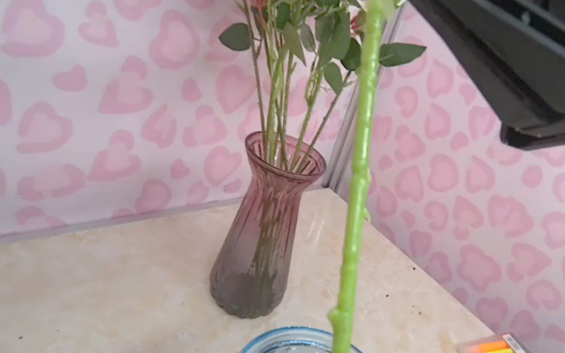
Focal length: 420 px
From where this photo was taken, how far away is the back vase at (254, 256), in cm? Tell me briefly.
The camera is 52.8 centimetres from the back vase at (254, 256).
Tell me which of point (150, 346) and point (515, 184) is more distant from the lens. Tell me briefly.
Point (515, 184) is the farther one.
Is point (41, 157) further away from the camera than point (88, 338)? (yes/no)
Yes
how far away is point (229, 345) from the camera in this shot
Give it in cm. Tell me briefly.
Estimated at 52.0 centimetres.
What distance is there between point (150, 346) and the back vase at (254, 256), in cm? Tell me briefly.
Somewhere around 14.8 centimetres.
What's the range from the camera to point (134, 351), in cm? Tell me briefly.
Somewhere near 48.7 centimetres.
